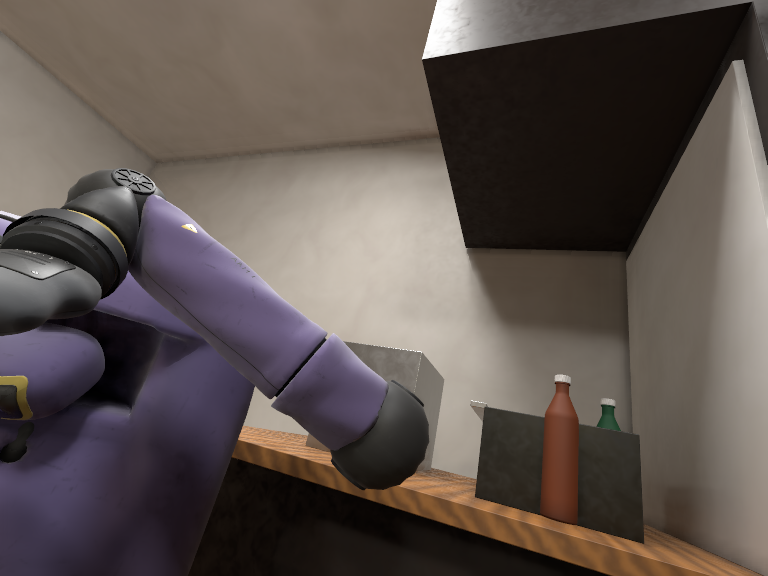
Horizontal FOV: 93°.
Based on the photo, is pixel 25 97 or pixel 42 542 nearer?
pixel 42 542

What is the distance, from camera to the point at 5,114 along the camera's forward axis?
8.520 ft

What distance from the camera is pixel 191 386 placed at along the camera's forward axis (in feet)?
1.358

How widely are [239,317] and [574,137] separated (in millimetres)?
1392

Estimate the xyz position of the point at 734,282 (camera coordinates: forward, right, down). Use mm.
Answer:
(797, 772, -12)

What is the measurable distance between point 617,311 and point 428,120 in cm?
165.7

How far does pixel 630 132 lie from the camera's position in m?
1.216

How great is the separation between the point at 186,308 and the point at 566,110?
4.368 feet

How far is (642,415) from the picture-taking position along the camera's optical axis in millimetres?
1336

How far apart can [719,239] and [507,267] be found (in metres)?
1.120

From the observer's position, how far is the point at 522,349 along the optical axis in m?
1.779

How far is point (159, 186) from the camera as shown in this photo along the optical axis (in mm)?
3443

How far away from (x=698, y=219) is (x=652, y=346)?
1.633 feet

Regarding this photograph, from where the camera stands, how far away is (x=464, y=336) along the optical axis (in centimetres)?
189.8

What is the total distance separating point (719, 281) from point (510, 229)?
1049 millimetres

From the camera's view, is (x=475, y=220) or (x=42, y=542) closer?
(x=42, y=542)

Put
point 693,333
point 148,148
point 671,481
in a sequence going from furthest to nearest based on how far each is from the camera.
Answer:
point 148,148 → point 671,481 → point 693,333

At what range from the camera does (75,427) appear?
0.395m

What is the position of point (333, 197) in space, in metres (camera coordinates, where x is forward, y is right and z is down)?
(2.643, -0.369, -0.661)

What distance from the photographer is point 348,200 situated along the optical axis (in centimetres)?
258.3

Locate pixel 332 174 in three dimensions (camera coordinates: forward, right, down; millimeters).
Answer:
(2752, -392, -863)

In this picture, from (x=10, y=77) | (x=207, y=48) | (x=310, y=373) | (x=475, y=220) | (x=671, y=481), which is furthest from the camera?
(x=10, y=77)
